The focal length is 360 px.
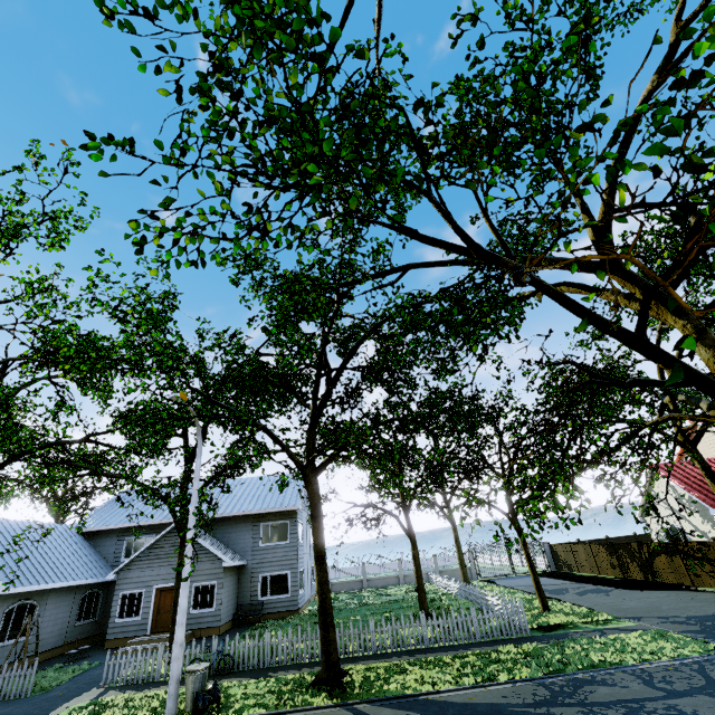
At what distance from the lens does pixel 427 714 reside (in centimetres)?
858

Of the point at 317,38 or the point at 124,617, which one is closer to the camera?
the point at 317,38

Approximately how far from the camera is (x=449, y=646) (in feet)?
43.8

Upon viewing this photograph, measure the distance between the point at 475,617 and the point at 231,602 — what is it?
586 inches

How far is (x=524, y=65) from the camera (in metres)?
4.32

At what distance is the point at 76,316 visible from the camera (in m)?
12.7

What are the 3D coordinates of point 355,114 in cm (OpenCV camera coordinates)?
(-3, -487, 716)

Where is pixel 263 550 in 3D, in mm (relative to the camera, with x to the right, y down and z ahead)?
(-6255, 12769, 23688)

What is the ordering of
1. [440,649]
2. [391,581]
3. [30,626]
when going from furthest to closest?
[391,581] > [30,626] > [440,649]

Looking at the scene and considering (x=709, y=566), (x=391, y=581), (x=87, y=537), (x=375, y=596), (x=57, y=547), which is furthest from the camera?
(x=391, y=581)

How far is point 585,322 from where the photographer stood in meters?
2.14

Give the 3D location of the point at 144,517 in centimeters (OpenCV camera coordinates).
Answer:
(-1460, 1100, 2453)

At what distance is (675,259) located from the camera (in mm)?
4227

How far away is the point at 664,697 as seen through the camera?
8109 mm

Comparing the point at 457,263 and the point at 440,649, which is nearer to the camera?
the point at 457,263

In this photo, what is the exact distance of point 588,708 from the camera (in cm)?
800

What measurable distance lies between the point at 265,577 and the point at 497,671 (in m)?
16.8

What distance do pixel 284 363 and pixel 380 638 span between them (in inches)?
537

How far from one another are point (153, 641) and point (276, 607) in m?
6.76

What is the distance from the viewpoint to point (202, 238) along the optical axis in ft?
11.2

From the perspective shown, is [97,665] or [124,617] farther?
[124,617]

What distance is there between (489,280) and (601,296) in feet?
6.65

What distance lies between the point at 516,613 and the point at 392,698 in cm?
689
